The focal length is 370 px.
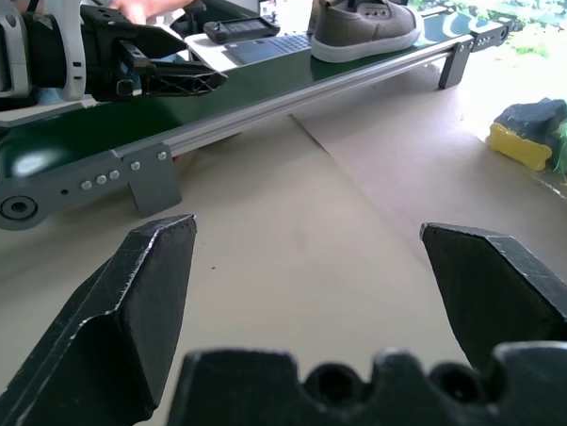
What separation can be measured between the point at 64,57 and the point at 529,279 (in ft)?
0.93

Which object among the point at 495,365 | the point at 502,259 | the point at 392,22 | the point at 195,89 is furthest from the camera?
the point at 392,22

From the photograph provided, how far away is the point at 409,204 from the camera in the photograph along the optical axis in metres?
0.35

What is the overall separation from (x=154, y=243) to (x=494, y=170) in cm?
41.1

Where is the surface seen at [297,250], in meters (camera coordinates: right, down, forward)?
(0.011, 0.030, 0.301)

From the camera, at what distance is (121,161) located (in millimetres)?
274

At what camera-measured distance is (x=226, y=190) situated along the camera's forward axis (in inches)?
13.87

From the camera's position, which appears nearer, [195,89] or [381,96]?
[195,89]

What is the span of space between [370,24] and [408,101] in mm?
138

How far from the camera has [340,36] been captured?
0.40 metres

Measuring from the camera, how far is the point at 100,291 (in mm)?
61

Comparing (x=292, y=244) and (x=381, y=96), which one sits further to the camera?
(x=381, y=96)

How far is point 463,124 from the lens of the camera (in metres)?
0.46

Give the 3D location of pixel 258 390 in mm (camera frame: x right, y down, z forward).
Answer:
(-3, 21, 44)

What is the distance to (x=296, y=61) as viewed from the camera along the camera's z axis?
405 mm

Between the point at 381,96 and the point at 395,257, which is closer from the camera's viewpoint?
the point at 395,257

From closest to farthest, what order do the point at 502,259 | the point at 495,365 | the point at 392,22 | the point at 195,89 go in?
the point at 495,365 → the point at 502,259 → the point at 195,89 → the point at 392,22

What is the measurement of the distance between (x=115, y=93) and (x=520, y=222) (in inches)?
14.01

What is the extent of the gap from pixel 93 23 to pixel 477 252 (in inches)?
10.75

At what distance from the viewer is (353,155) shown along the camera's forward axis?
41.0 centimetres

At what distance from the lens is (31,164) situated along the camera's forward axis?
0.852 feet

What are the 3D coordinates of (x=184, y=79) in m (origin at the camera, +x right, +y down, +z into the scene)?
(-0.074, -0.100, 0.278)

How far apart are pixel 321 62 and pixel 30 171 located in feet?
0.98
